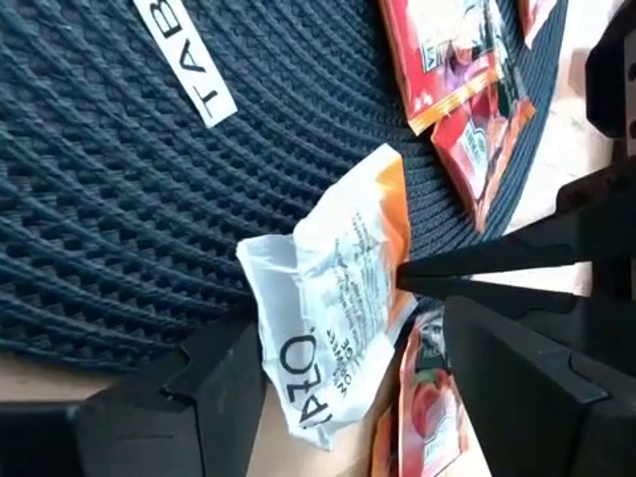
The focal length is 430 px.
The spot at x=25, y=298 has a depth from the camera of 71mm.
The distance between the lens and the thin white strip seen at x=187, y=60 is 86mm.
The spot at x=467, y=319 and the thin white strip seen at x=187, y=60 sit about 78mm from each other.
